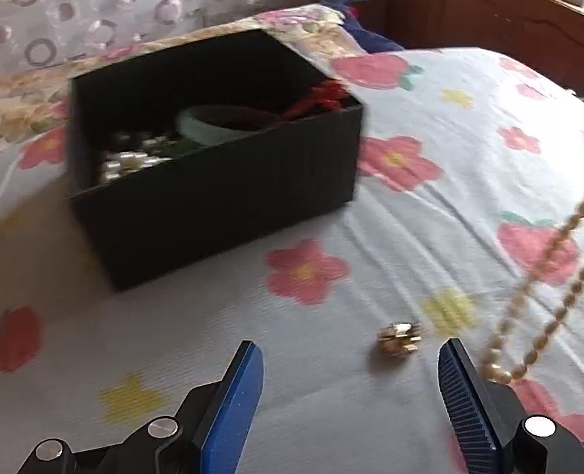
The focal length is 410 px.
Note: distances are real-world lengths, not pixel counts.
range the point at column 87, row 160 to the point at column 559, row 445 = 8.9 in
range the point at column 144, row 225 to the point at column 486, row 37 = 60.2 in
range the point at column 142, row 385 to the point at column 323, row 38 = 44.5 in
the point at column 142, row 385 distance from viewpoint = 5.5 in
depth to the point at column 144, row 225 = 6.0 in
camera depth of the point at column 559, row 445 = 2.3 in
